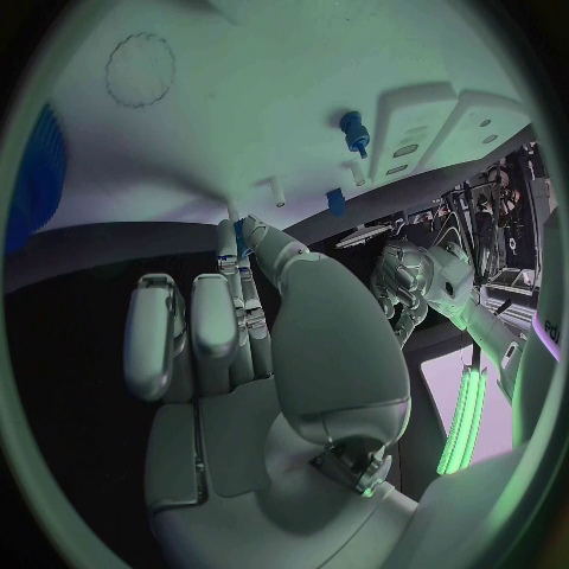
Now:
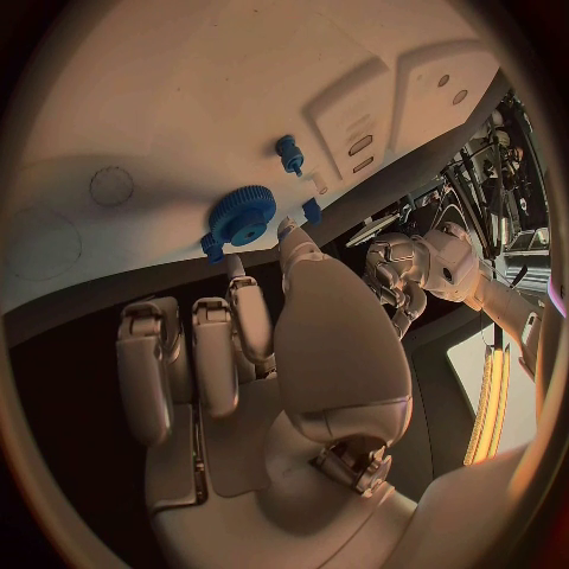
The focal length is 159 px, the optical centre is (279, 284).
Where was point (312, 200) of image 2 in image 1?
[337, 191]
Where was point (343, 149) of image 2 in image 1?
[392, 149]
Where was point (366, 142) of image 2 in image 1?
[410, 150]
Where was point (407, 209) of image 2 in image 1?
[400, 222]
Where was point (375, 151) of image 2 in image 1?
[411, 160]
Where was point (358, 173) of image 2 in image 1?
[389, 176]
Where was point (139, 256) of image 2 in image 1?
[139, 205]
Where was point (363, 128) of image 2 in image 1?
[416, 136]
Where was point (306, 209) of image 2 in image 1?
[330, 197]
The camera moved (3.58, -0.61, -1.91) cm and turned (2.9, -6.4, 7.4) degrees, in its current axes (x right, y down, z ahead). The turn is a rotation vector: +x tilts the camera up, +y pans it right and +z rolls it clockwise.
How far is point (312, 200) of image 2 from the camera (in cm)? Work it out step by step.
In image 1: (337, 191)
Lens distortion: too large to triangulate
Depth: about 18.3 cm
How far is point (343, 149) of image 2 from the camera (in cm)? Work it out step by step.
In image 1: (392, 149)
Lens distortion: too large to triangulate
Depth: about 10.2 cm
